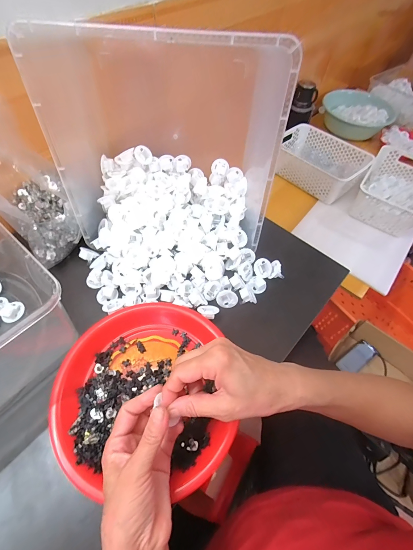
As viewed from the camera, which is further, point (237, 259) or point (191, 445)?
point (237, 259)

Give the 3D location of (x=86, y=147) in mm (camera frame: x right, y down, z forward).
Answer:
(-191, -203, 420)

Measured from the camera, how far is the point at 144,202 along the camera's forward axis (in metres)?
0.470

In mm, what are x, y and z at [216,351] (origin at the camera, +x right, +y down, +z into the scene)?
(10, 71, 245)

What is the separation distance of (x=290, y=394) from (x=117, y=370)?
9.17 inches

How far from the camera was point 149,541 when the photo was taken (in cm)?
21.7

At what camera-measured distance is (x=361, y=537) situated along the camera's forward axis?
27.1cm

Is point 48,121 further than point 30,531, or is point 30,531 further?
point 48,121

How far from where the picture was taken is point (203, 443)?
1.042ft

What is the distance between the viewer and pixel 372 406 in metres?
0.271

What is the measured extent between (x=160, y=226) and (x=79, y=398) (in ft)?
0.931

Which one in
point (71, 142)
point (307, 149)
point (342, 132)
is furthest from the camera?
point (342, 132)

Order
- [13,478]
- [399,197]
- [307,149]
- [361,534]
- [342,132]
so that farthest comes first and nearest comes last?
[342,132] → [307,149] → [399,197] → [13,478] → [361,534]

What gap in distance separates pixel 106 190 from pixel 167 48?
9.32 inches

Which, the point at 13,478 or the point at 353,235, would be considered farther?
the point at 353,235

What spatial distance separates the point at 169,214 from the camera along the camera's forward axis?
18.54 inches

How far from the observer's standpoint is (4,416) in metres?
0.340

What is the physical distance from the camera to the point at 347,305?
1313 millimetres

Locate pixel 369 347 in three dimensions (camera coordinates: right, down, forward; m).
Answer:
(0.472, 0.211, 0.763)

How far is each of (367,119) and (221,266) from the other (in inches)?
44.27

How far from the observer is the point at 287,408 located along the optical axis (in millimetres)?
253

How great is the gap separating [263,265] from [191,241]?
0.131 metres

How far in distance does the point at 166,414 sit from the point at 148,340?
15.2cm
